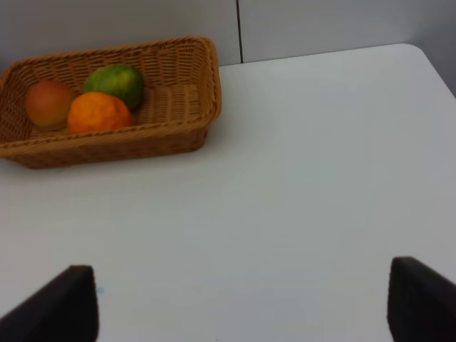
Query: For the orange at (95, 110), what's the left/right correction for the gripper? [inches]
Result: left by 6.2 in
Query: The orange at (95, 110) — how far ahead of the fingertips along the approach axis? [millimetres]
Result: about 397 mm
